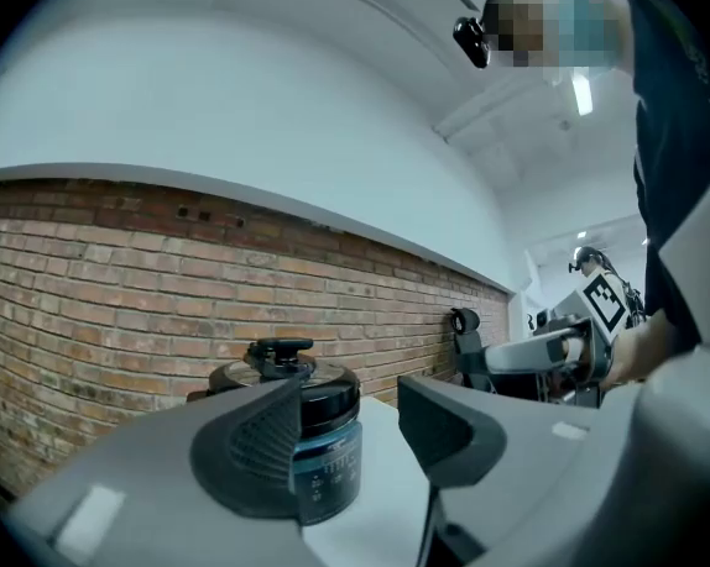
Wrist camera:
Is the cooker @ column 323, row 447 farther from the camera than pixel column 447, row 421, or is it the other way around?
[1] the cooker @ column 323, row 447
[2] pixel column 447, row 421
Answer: [1] the cooker @ column 323, row 447
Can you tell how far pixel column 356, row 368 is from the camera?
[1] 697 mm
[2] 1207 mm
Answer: [1] 697 mm
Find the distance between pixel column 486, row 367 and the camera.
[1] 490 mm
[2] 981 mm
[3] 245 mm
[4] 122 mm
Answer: [4] 122 mm
